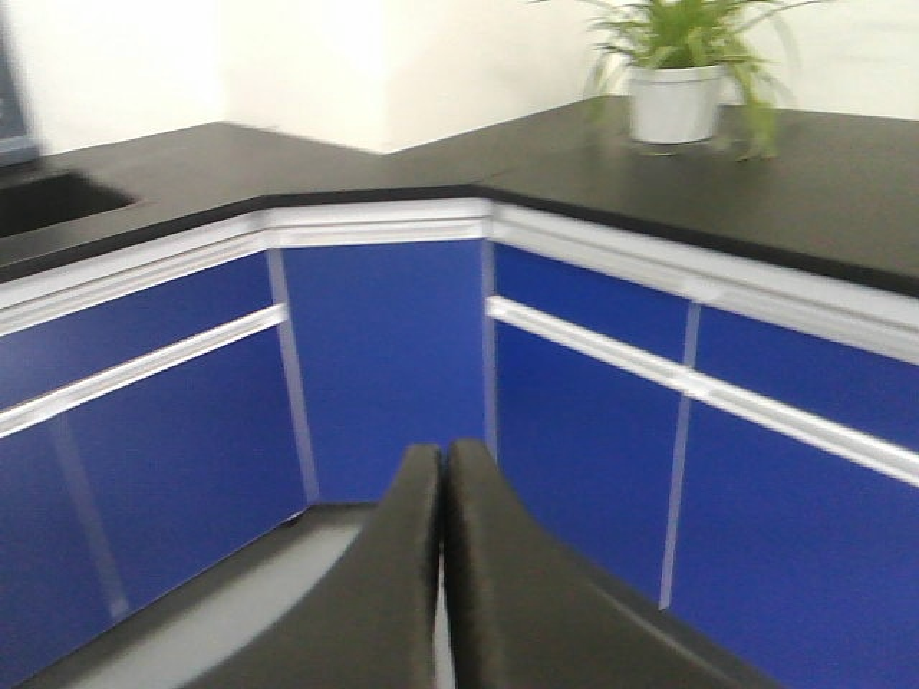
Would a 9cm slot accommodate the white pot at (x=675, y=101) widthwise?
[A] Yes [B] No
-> B
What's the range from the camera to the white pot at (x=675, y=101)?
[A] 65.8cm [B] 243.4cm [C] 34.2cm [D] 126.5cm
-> D
